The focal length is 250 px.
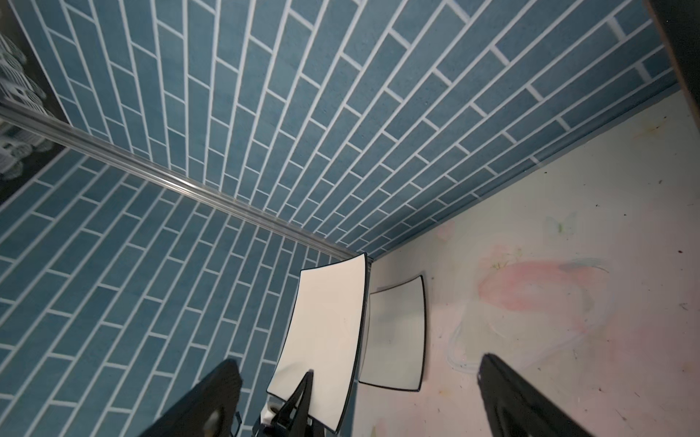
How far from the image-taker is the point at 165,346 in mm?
532

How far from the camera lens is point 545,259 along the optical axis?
14.76 inches

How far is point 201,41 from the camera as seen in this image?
0.378m

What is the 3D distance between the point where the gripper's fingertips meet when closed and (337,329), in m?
0.300

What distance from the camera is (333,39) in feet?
1.148

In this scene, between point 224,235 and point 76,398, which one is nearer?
point 76,398

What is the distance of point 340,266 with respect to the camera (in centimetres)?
43.2

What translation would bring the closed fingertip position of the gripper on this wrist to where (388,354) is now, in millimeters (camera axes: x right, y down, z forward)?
(80, 236, 506)

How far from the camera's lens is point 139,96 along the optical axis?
0.476 meters

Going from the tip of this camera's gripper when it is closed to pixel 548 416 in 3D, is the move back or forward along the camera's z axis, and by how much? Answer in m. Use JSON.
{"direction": "back", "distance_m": 0.034}

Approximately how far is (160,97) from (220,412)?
23.11 inches

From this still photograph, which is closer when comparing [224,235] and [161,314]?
[161,314]

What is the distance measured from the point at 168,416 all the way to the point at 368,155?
487mm

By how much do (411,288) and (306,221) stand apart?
14.27 inches

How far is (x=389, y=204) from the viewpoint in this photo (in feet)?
2.060

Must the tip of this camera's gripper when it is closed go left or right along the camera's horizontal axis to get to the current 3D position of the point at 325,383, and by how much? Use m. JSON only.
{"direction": "left", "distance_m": 0.042}

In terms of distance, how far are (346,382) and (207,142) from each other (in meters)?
0.536

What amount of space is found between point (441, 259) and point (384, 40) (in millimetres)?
410

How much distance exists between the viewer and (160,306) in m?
0.555

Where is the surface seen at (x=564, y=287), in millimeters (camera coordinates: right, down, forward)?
(289, 75, 341)

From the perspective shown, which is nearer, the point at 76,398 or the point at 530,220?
the point at 530,220

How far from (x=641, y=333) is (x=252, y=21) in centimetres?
59.8

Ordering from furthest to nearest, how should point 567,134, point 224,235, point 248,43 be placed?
point 224,235, point 567,134, point 248,43

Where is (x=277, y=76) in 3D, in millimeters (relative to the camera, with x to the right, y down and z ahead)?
(-129, -234, 404)

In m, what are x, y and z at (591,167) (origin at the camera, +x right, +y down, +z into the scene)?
(0.349, -0.087, 0.366)

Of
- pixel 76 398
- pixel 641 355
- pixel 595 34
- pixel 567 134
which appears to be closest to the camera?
pixel 641 355

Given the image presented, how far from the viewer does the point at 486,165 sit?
48.6cm
